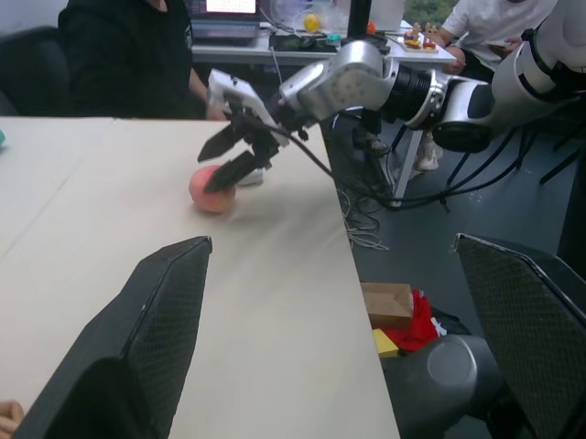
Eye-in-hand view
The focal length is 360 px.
Is the spot at (28, 215) farther from the camera than the spot at (517, 384)? Yes or no?
=> Yes
Is the spot at (162, 359) farther from the camera than the spot at (231, 127)? Yes or no?
=> No
Is the spot at (517, 87) farther from the camera than the spot at (86, 46)? Yes or no?
=> No
How distant is the spot at (28, 215) from the spot at (231, 127) in mm?
=> ~284 mm
